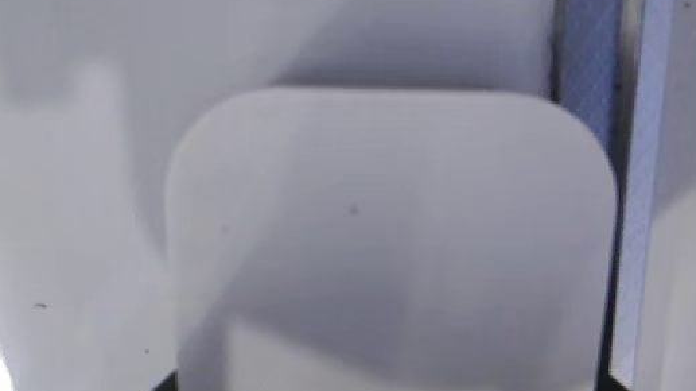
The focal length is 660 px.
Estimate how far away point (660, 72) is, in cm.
11.3
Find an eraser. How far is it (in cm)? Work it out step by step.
Location: (388, 335)
Opposite edges: (181, 346), (599, 346)
Span in pixels = 599 − 181 = 418 px
Actual span ≈ 6.1 cm
Depth = focal length × actual span / span in pixels = 660 × 6.1 / 418 = 9.6 cm
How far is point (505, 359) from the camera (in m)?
0.10
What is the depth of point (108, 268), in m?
0.12
